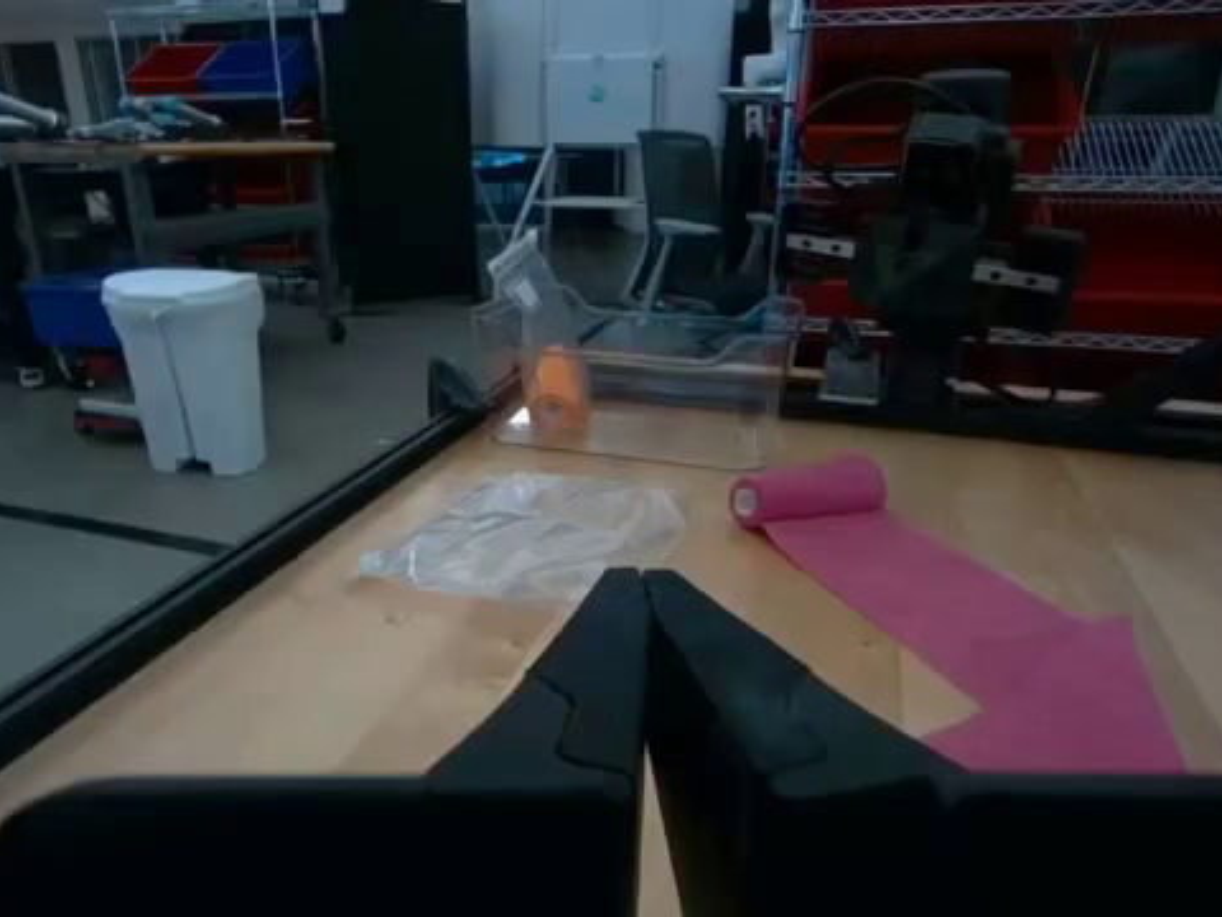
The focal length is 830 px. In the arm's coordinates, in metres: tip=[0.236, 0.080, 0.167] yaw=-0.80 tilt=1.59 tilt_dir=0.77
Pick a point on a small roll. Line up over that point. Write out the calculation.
Small roll: pixel (813, 490)
Going straight down, the gripper lands: below the picture
Offset right in the picture ≈ 0.146 m
Offset up in the picture ≈ 0.398 m
Picture right, in the arm's axes = (cos(yaw), sin(yaw)) = (cos(-0.80), sin(-0.80)) = (0.697, -0.717)
Picture up, in the arm's axes = (-sin(yaw), cos(yaw)) = (0.717, 0.697)
Move = offset right × picture right + offset up × picture up = 0.146 × (0.697, -0.717) + 0.398 × (0.717, 0.697) = (0.387, 0.173) m
Goal = tip + move = (0.236, 0.080) + (0.387, 0.173) = (0.623, 0.253) m
Distance to move = √(0.387² + 0.173²) = 0.424 m
Already lined up (within 0.02 m)? 0.424 ≥ 0.02, so no
